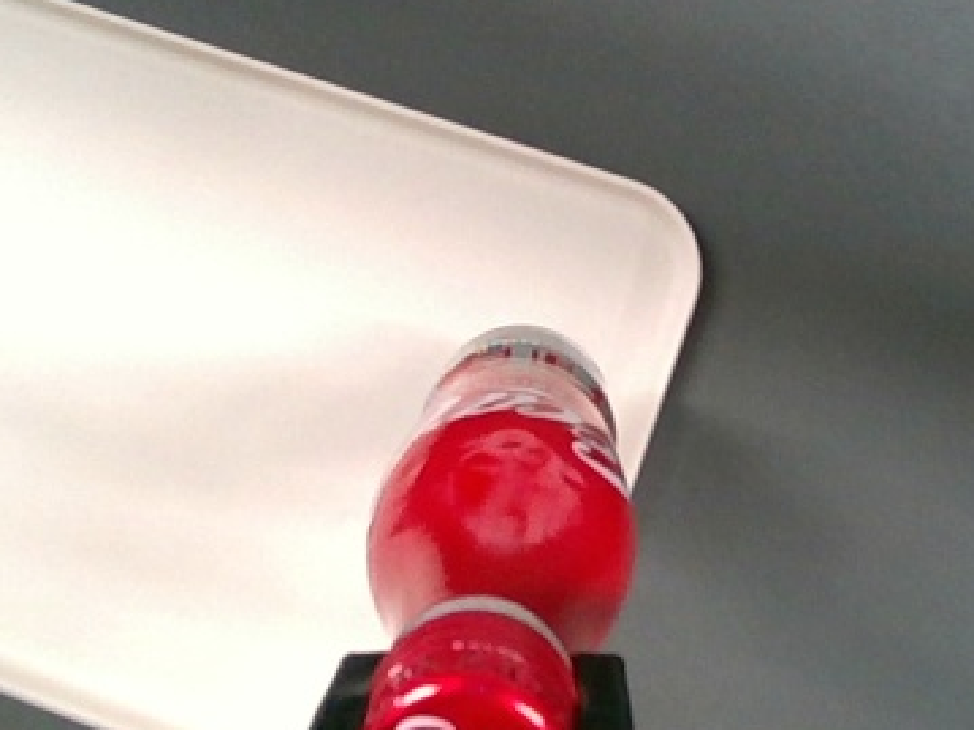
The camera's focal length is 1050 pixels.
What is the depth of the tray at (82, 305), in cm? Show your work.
Physical span ≈ 26.6 cm
Edges: (61, 712), (267, 66)
Span in the image = √((267 - 61)² + (712 - 66)²) = 678 px
Depth = focal length · physical span / span in the image = 1050 · 26.6 / 678 = 41.2 cm
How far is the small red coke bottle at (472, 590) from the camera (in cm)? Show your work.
Physical span ≈ 4.1 cm
Edges: (371, 562), (608, 629)
Span in the image = √((608 - 371)² + (629 - 562)²) = 246 px
Depth = focal length · physical span / span in the image = 1050 · 4.1 / 246 = 17.5 cm
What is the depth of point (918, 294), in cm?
38.8
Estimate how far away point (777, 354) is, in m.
0.392
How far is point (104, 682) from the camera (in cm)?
41.0
